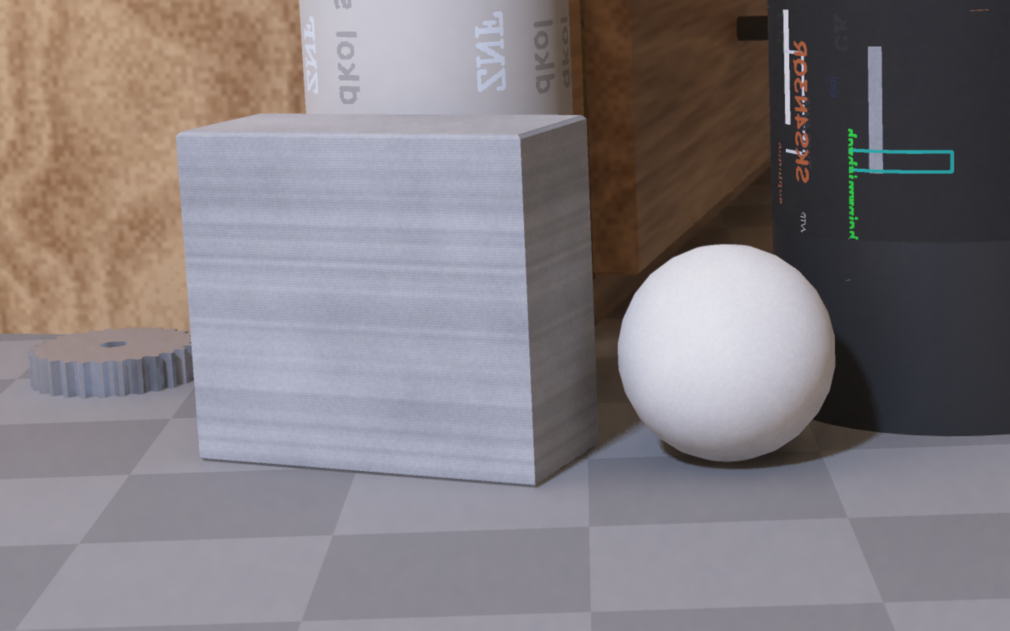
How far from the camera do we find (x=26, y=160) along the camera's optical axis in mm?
583

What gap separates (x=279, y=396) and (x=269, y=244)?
3.1cm

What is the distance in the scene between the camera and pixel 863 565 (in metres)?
0.37

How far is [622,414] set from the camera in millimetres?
477

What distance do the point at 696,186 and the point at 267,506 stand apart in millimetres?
253

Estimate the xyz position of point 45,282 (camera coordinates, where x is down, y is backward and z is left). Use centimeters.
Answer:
(-0.9, -58.9, 12.3)

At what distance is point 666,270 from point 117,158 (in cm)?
20.2

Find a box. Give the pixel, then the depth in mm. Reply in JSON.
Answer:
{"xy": [392, 293], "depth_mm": 427}

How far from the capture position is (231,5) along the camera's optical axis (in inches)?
22.01

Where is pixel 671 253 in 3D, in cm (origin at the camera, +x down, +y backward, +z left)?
(-1.9, -66.6, -5.1)

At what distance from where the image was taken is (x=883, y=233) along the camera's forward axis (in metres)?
0.44

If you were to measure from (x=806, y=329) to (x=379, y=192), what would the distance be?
0.282 feet

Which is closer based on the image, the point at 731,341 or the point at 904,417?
the point at 731,341

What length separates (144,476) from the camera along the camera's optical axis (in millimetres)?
444

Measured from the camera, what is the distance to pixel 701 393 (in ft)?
1.36

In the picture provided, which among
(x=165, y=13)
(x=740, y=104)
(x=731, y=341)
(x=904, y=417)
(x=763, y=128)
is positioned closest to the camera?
(x=731, y=341)

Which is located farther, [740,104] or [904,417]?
[740,104]

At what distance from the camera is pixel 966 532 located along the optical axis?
384 mm
